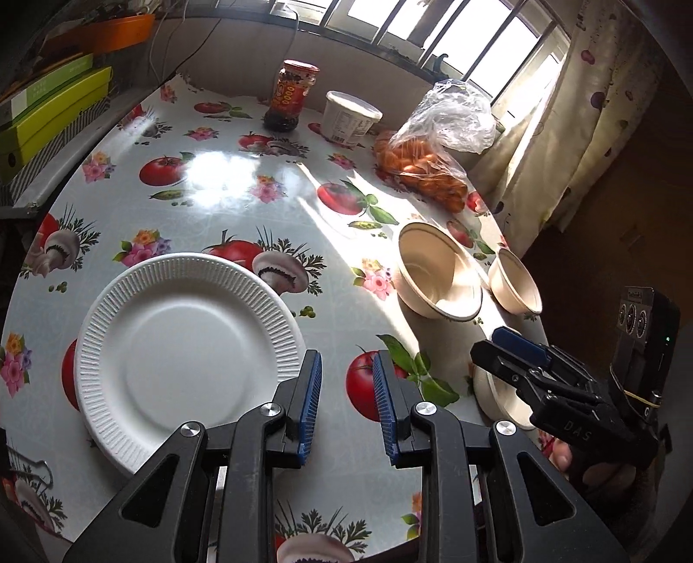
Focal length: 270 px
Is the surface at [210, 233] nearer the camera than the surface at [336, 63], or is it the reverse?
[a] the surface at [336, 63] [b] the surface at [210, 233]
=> b
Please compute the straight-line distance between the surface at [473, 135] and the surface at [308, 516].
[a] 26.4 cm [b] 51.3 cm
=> b
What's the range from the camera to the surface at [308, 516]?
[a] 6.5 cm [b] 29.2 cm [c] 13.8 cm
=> c
